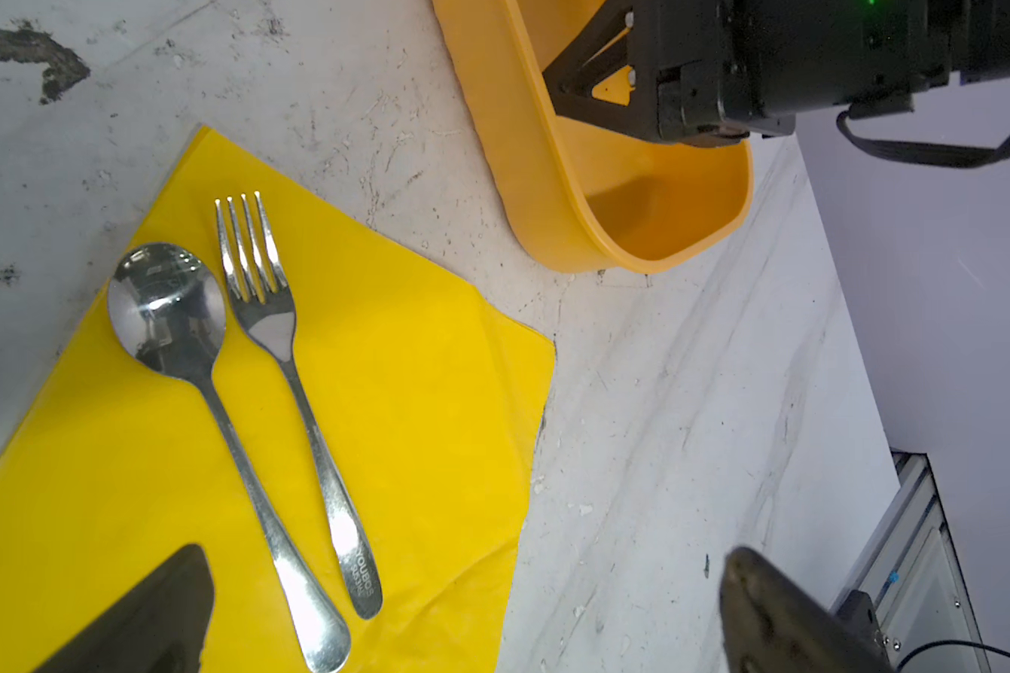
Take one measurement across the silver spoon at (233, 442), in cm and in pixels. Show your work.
Actual size ≈ 16.5 cm
Opposite edges: (136, 248), (343, 663)
Apparent size = √((343 − 136)² + (663 − 248)²) = 464 px
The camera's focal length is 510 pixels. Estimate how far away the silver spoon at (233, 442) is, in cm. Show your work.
Distance from the camera = focal length × actual size / apparent size = 510 × 16.5 / 464 = 18.1 cm
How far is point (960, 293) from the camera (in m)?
0.489
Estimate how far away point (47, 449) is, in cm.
16.2
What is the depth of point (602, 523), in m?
0.287
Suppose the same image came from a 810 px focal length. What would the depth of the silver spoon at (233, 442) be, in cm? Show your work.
Distance from the camera = focal length × actual size / apparent size = 810 × 16.5 / 464 = 28.8 cm
